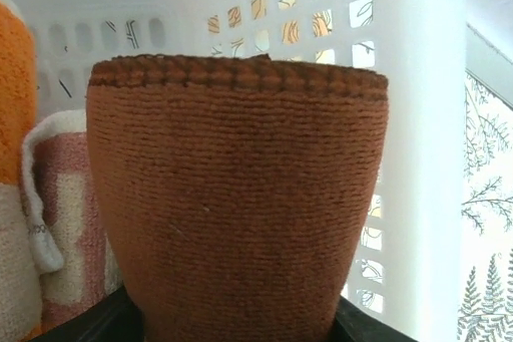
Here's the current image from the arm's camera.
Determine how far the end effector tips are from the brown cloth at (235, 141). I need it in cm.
8.1 cm
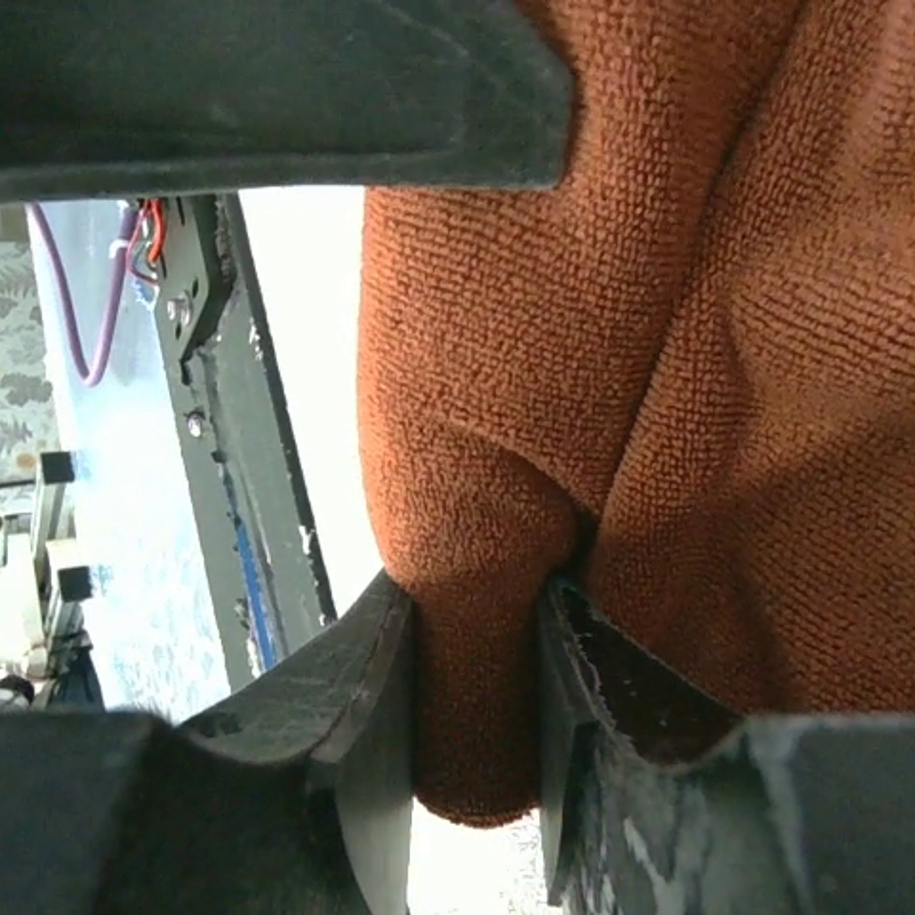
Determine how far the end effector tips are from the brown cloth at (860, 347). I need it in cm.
7.9 cm
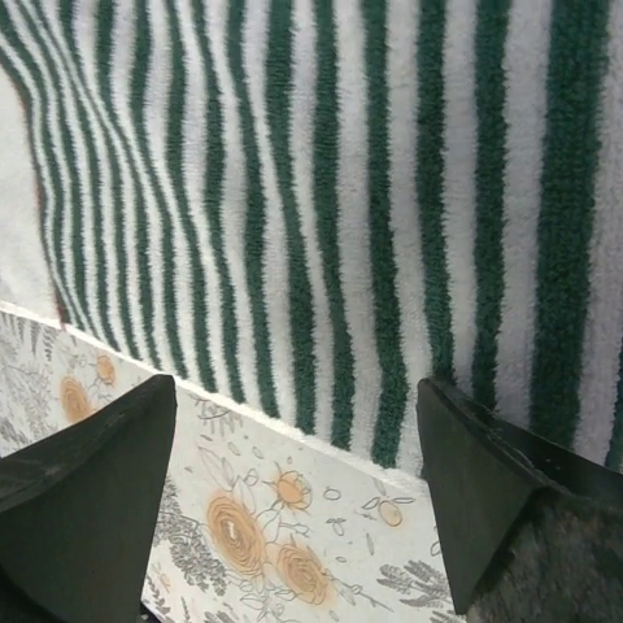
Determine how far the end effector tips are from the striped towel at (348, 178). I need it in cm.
5.9 cm
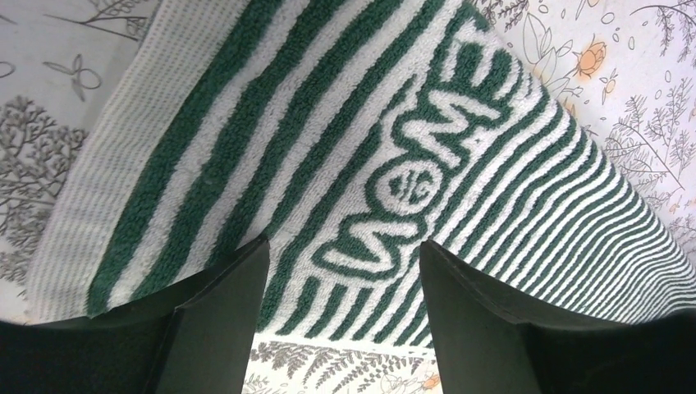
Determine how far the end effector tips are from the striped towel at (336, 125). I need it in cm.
5.0 cm
